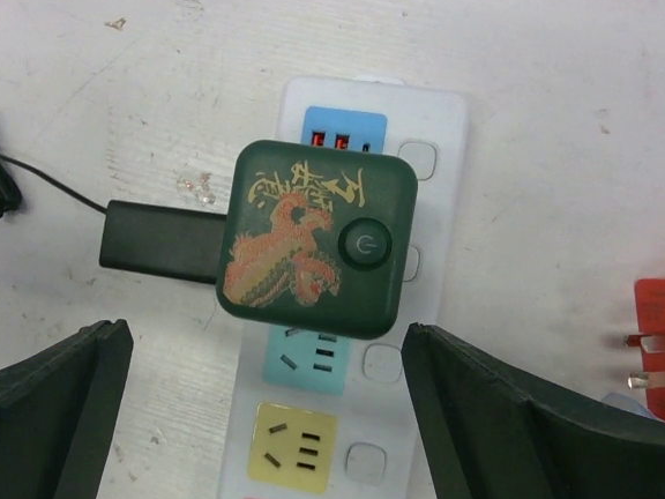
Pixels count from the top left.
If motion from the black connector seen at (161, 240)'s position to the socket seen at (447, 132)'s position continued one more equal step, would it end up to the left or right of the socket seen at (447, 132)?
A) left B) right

B

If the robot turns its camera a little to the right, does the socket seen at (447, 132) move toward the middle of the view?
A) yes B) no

A

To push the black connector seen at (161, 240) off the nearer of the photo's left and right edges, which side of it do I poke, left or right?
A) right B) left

A

